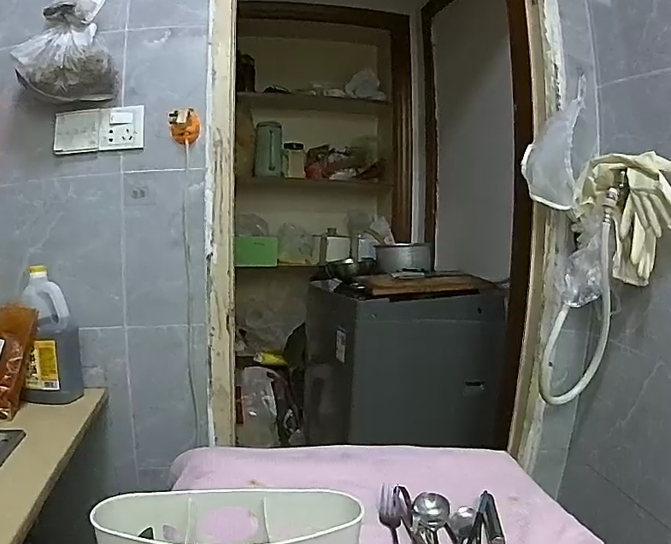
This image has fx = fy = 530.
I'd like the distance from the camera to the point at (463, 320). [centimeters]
148.3 centimetres
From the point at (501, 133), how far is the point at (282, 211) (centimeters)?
105.6 centimetres
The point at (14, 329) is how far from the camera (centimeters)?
77.7 centimetres
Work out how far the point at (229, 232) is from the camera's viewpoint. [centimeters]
98.2 centimetres
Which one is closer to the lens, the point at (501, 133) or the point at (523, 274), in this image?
the point at (523, 274)
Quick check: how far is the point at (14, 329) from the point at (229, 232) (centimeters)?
42.8 centimetres
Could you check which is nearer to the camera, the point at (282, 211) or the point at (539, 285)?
the point at (539, 285)
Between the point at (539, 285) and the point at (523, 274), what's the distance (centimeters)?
6.0 centimetres
